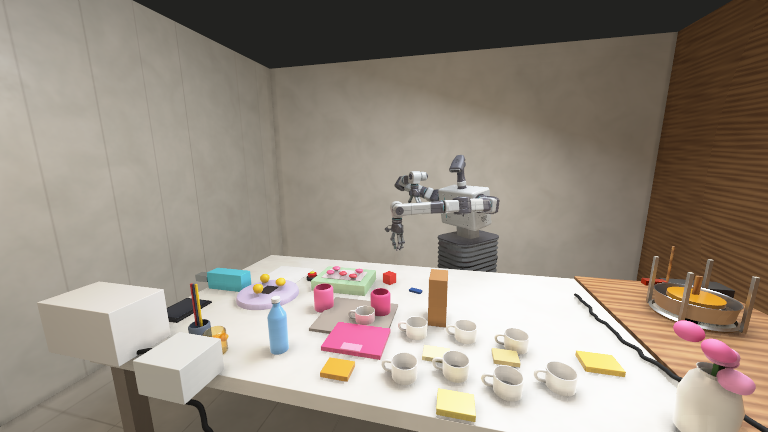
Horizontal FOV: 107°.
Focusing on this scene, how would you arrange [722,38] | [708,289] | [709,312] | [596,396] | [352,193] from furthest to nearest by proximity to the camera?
[352,193] → [722,38] → [708,289] → [709,312] → [596,396]

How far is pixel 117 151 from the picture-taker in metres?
2.111

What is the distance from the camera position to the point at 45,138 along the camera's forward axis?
173.8cm

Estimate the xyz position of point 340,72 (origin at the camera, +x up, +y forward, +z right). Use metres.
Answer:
(1.782, 3.571, -0.540)

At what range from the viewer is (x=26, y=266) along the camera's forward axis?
168.1 centimetres

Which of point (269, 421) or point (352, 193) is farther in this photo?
point (352, 193)

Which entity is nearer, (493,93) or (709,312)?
(709,312)

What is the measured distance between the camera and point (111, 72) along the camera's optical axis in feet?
6.744

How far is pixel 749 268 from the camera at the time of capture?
200.8 centimetres

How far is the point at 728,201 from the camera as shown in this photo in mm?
2180

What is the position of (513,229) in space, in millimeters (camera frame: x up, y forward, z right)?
(-161, 3429, 1544)

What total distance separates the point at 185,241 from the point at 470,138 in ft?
10.346

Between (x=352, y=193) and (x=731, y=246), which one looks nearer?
(x=731, y=246)

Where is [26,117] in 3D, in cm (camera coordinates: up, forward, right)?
(56.8, 165.8, -206.1)

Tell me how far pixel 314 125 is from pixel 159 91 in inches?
66.45

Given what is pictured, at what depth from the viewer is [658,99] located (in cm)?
288.0

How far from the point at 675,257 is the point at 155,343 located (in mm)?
3938

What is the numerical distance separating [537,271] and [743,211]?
1720mm

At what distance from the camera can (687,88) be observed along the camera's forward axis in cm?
261.1

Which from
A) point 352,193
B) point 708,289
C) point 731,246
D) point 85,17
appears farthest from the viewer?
point 352,193

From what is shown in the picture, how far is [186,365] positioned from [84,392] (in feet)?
5.808

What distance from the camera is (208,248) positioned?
293.6 centimetres

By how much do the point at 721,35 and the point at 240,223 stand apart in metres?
4.754
